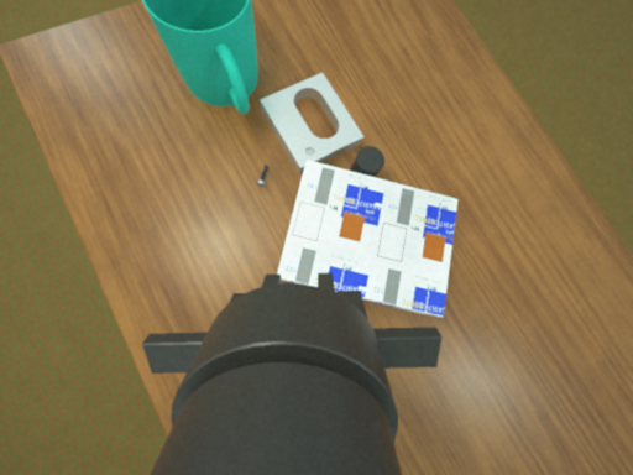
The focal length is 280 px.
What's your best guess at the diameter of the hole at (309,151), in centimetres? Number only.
1
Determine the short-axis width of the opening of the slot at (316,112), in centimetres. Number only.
3
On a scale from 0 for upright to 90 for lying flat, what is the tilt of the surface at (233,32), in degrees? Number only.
0
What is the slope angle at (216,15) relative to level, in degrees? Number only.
88
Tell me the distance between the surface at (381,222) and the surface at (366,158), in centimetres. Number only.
6
